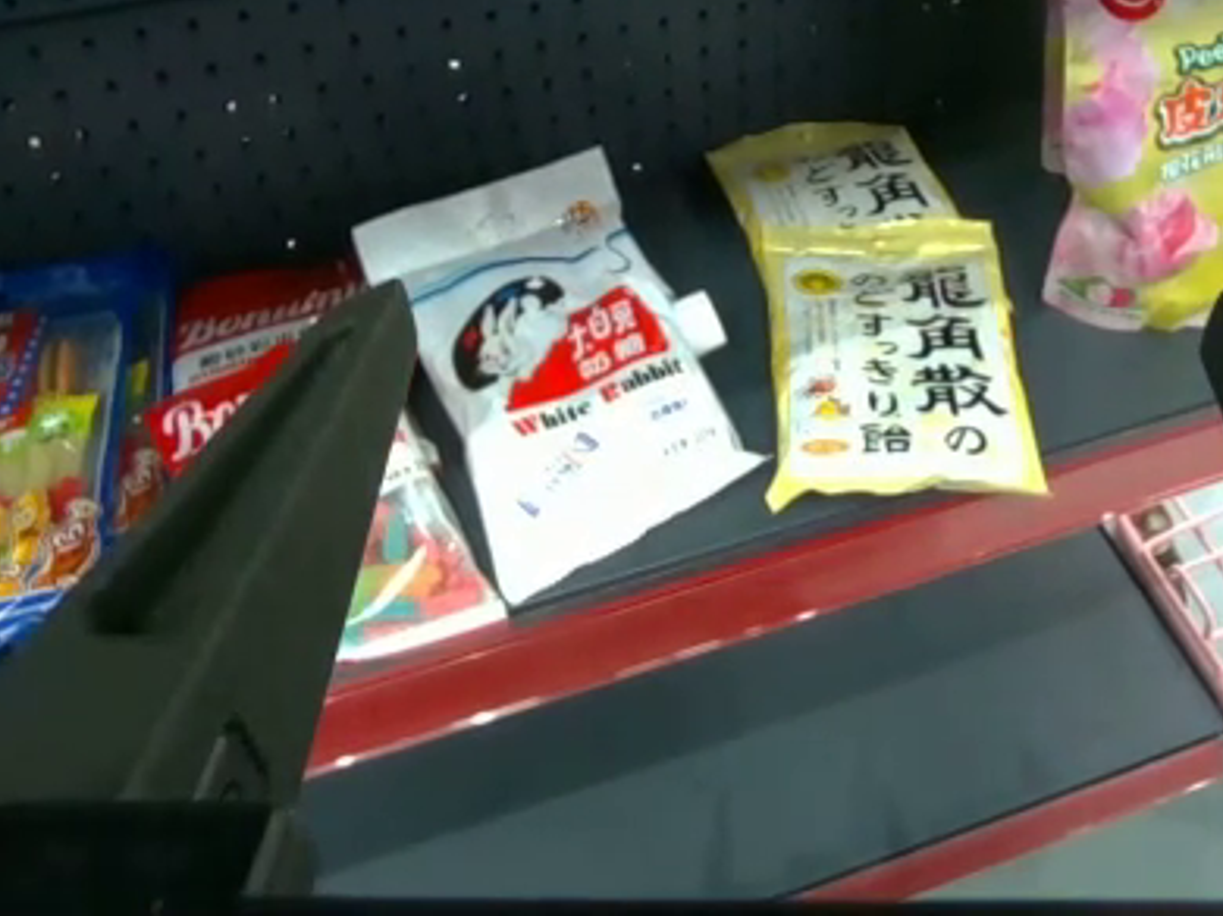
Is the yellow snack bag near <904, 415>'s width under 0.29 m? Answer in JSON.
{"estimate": true}
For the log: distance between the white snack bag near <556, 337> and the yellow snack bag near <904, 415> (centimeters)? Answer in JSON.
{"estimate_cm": 17}
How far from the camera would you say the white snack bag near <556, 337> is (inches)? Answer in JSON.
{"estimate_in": 20}
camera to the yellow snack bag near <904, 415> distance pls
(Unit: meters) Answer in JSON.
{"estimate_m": 0.50}
